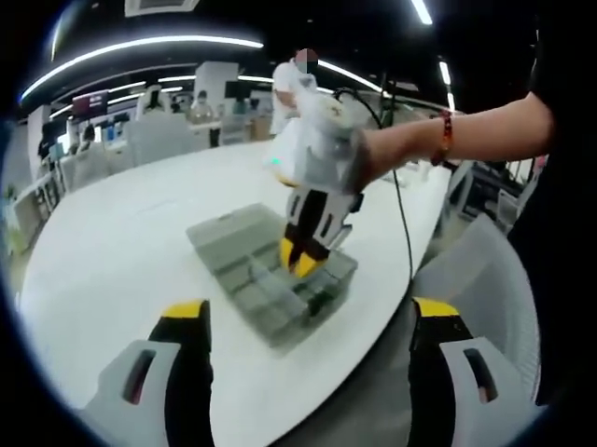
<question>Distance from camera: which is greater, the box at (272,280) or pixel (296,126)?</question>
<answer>the box at (272,280)</answer>
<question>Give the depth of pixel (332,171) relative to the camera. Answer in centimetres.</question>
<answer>about 15.1cm</answer>
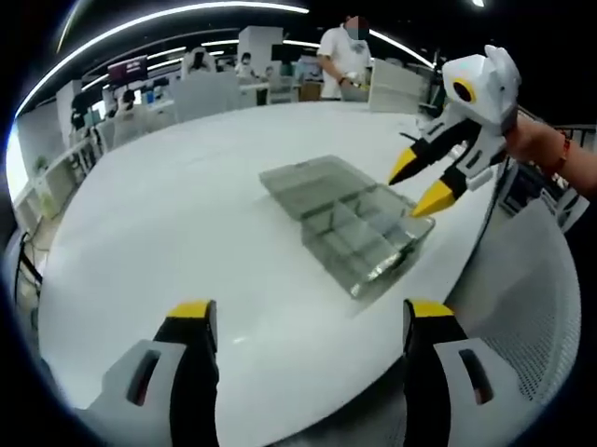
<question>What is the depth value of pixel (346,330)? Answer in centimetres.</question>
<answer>about 18.3cm</answer>
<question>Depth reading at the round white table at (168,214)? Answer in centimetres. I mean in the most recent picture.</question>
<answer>about 29.7cm</answer>
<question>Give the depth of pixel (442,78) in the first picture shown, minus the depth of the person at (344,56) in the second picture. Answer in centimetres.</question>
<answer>164.5cm</answer>
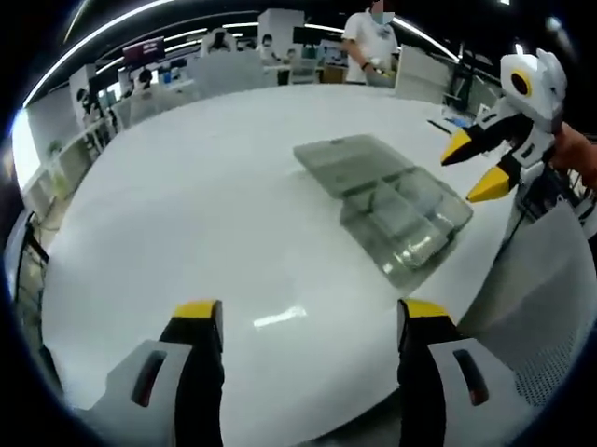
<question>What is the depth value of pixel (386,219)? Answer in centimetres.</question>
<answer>about 23.7cm</answer>
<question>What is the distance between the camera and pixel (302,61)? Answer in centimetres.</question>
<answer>about 236.9cm</answer>
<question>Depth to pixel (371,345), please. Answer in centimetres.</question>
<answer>about 14.8cm</answer>
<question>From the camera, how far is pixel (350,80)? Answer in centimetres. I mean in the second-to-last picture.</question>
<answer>about 127.2cm</answer>
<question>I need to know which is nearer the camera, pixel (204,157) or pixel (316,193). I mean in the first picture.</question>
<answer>pixel (316,193)</answer>
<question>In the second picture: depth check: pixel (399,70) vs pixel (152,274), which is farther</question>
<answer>pixel (399,70)</answer>
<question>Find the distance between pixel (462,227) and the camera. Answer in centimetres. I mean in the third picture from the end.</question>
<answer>about 201.8cm</answer>
